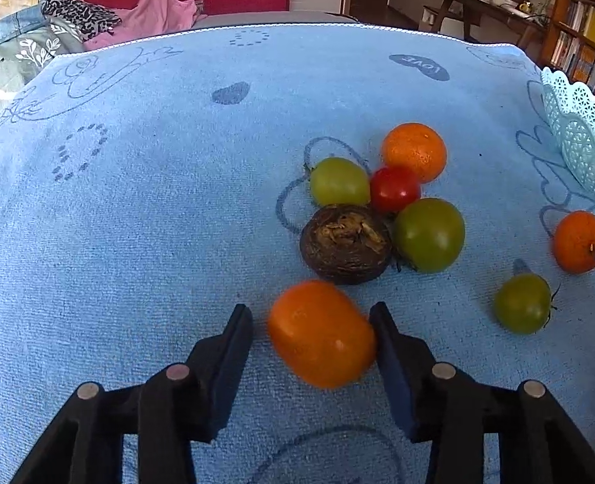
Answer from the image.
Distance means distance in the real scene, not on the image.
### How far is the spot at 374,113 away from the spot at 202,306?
About 18.6 cm, straight-line.

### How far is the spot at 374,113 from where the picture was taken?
Close to 22.4 cm.

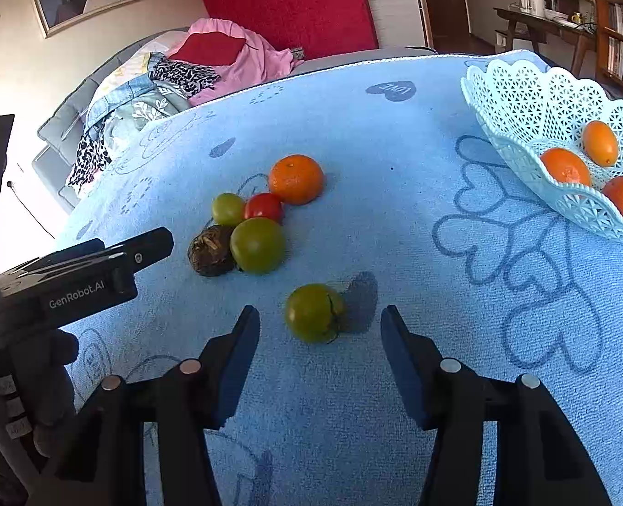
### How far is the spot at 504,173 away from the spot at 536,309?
About 10.8 cm, straight-line.

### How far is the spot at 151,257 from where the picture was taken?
Close to 14.1 cm.

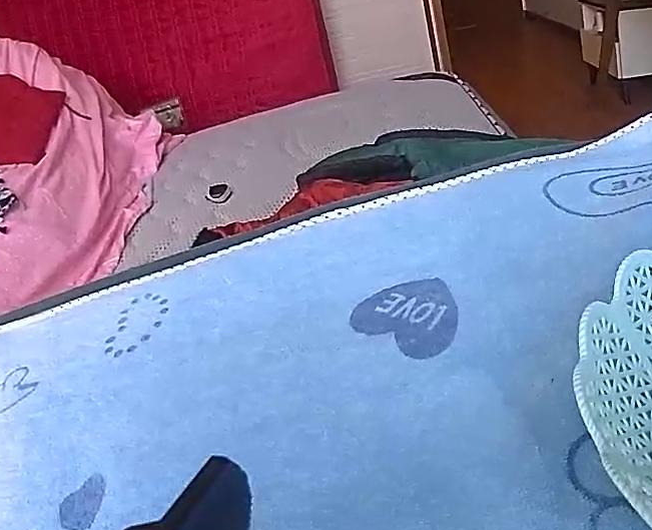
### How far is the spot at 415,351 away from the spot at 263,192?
About 124.5 cm, straight-line.

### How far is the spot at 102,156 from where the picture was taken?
Close to 175.9 cm.

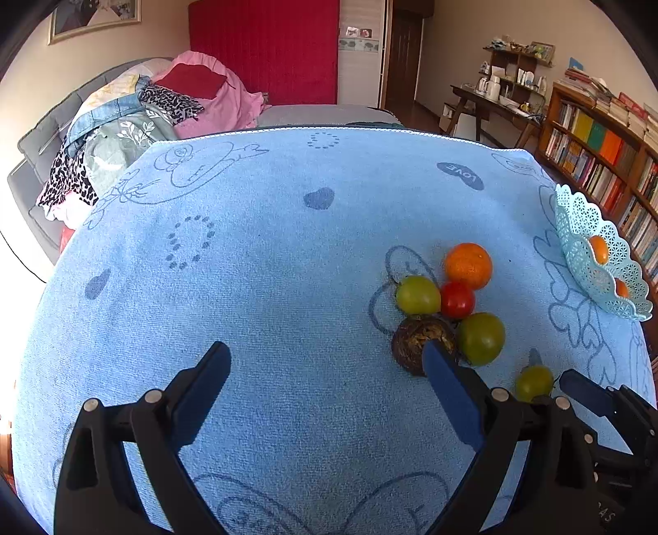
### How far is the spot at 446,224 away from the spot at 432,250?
About 4.5 cm, straight-line.

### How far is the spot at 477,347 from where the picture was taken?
Close to 12.8 cm.

